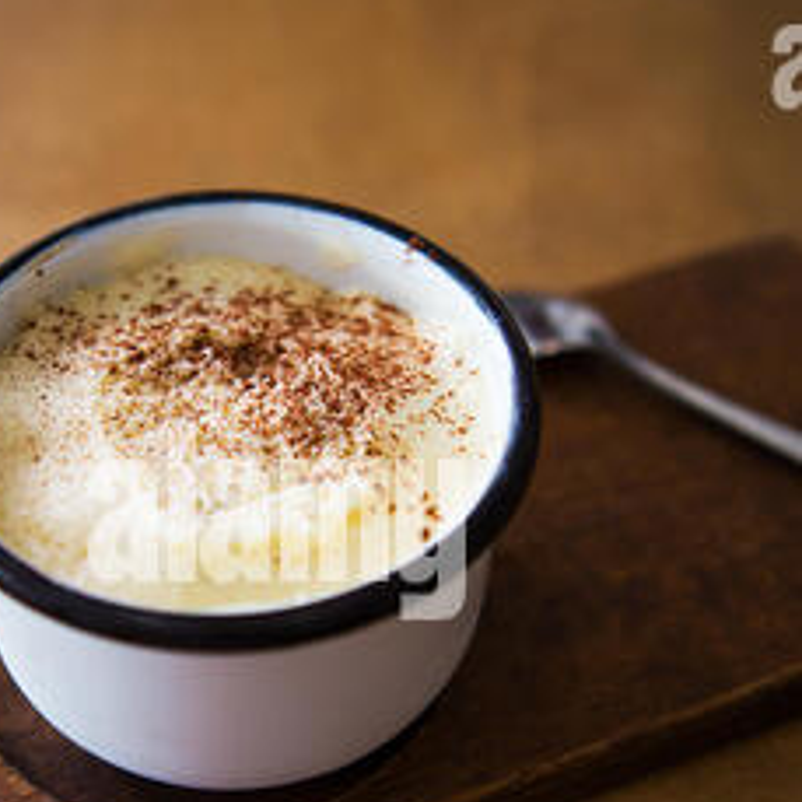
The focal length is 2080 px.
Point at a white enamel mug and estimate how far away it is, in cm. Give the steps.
Pixel: (232, 653)
Edge pixels: (218, 197), (239, 786)
Apparent size = √((239 - 218)² + (786 - 197)²) = 589 px
Physical size ≈ 8.2 cm
Depth = focal length · physical size / apparent size = 2080 · 8.2 / 589 = 29.0 cm
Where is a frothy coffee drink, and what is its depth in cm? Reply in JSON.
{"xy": [229, 436], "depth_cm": 30.6}
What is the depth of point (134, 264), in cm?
33.7
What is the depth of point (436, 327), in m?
0.325
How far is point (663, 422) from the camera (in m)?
0.366
